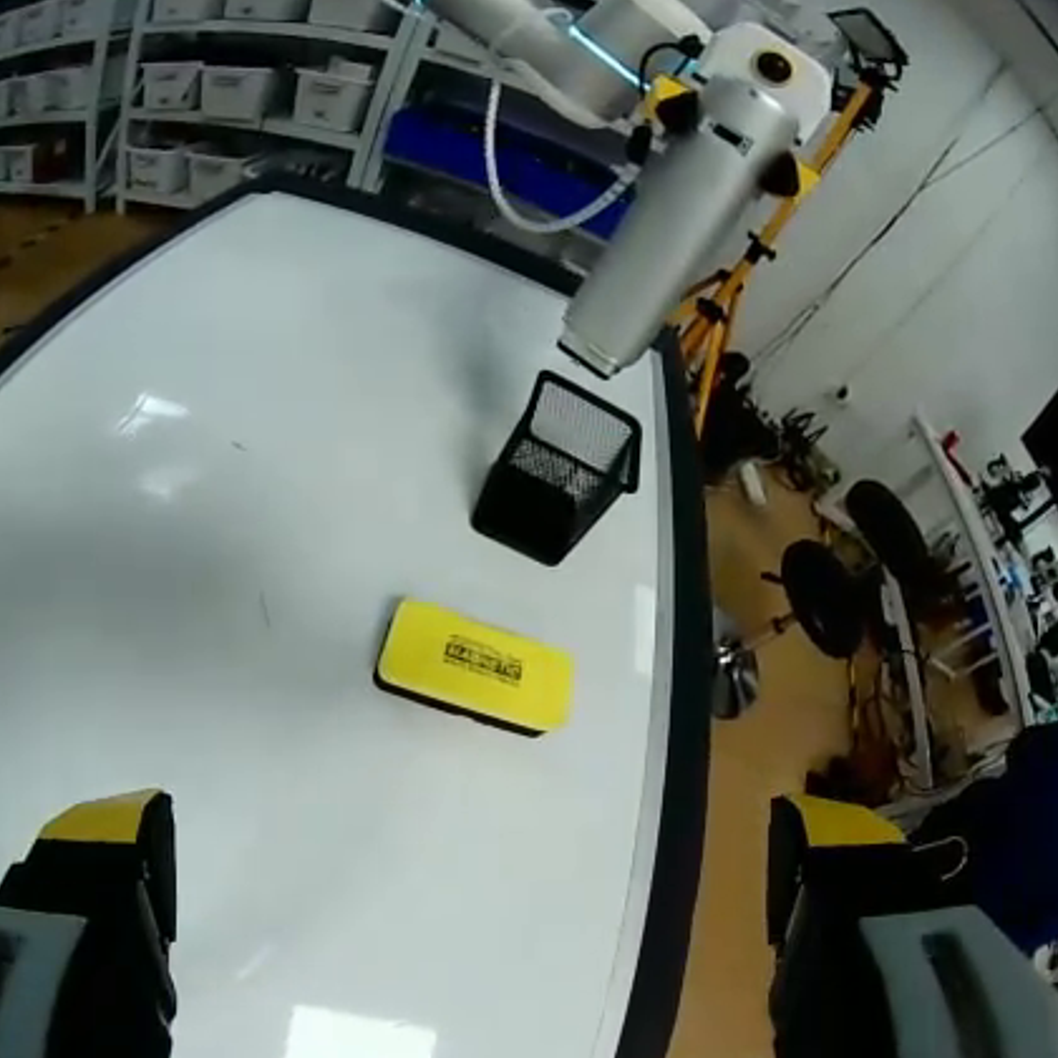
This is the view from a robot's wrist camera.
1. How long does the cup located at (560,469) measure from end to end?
About 12.1 cm
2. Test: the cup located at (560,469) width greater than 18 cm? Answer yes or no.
No
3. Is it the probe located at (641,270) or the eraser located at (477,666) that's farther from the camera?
The eraser
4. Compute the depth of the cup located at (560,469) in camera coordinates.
About 30.5 cm
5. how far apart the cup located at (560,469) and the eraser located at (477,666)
About 12.3 cm
